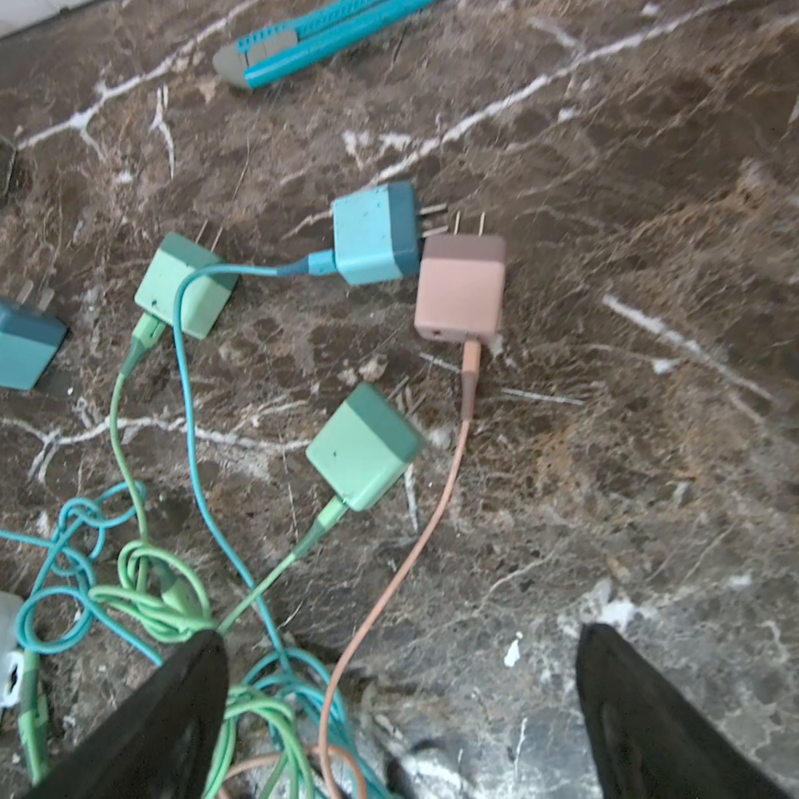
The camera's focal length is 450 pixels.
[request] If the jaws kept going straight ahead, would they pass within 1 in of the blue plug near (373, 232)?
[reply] No
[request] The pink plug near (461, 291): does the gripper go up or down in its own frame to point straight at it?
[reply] Up
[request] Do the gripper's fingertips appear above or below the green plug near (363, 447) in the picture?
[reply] Below
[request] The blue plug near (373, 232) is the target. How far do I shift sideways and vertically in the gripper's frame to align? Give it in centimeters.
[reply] Left: 1.2 cm; up: 5.4 cm
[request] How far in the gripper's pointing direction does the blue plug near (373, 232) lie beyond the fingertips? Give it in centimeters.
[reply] 18.0 cm
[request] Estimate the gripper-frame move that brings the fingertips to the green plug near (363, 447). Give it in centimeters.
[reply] Left: 1.7 cm; down: 2.9 cm; forward: 11.8 cm
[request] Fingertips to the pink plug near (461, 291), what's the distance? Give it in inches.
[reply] 6.2 in
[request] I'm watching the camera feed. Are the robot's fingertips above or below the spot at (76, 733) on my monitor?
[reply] Above
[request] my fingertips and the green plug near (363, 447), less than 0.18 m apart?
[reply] Yes
